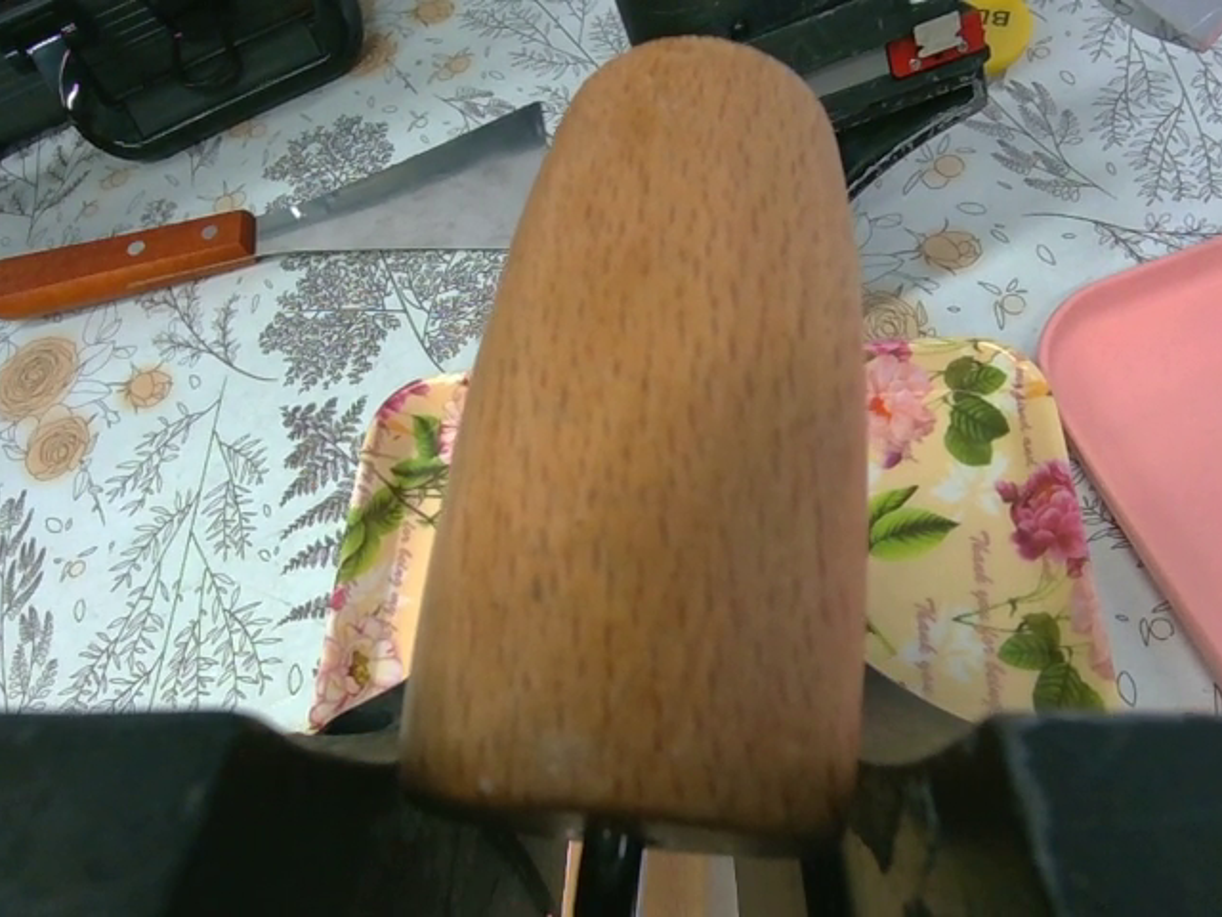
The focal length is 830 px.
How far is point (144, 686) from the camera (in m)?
0.264
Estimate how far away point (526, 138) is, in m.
0.342
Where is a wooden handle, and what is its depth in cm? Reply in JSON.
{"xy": [65, 277], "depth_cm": 32.9}
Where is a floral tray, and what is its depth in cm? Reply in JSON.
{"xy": [988, 639], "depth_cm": 22.4}
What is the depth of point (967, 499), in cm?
24.4
